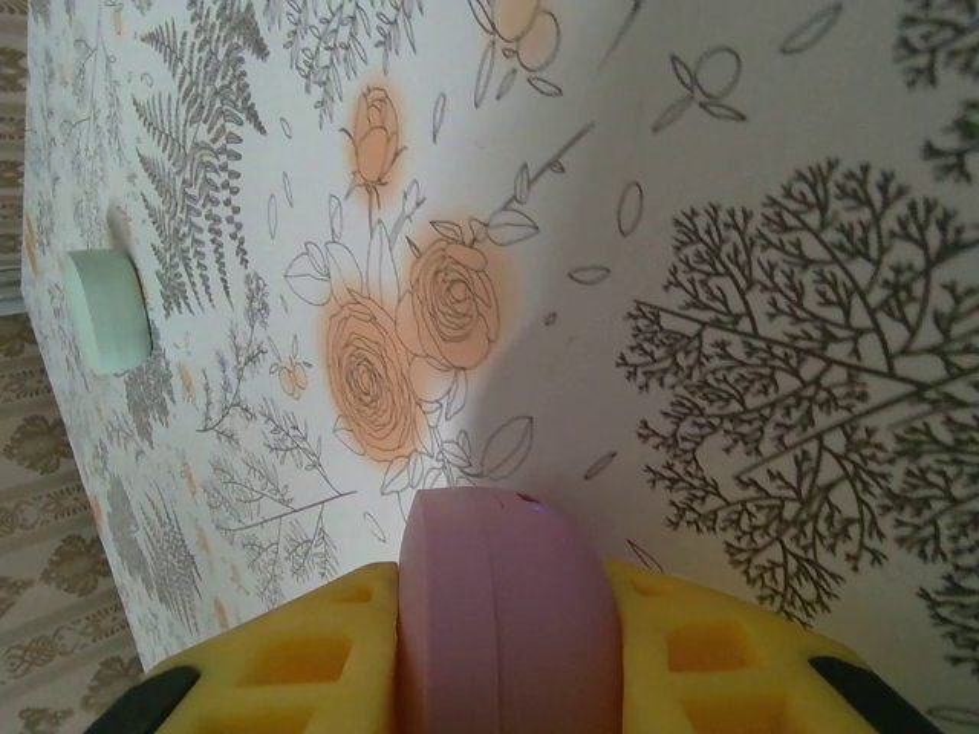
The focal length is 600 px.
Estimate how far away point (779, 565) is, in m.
0.08
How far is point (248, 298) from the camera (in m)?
0.19
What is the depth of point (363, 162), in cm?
13.0
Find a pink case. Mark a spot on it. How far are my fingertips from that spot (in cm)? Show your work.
Where the fingertips would meet: pixel (501, 594), depth ≈ 9.3 cm
Pink case: pixel (508, 627), depth ≈ 7.1 cm
Ahead = object depth - fingertip depth = 7.1 - 9.3 = -2.2 cm
Right of the fingertips ≈ 0.1 cm
Down from the fingertips ≈ -0.4 cm
Total distance = sqrt(ahead^2 + right^2 + down^2) = sqrt((-2.2)^2 + 0.1^2 + (-0.4)^2) = 2.2 cm
